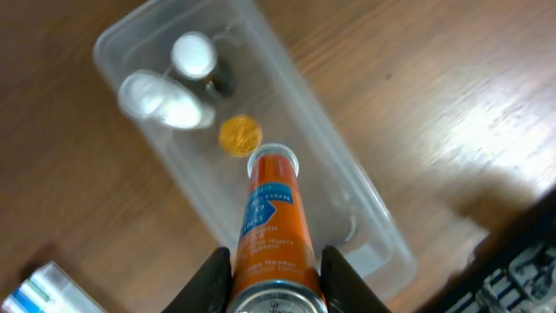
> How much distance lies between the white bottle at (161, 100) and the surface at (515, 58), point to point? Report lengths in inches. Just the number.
16
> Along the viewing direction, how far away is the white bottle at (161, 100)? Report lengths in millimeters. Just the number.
225
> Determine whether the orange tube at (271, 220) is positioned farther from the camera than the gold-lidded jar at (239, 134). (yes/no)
no
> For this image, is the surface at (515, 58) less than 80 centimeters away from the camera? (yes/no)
yes
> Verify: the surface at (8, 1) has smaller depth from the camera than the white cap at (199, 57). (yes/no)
no
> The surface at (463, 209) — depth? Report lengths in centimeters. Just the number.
38
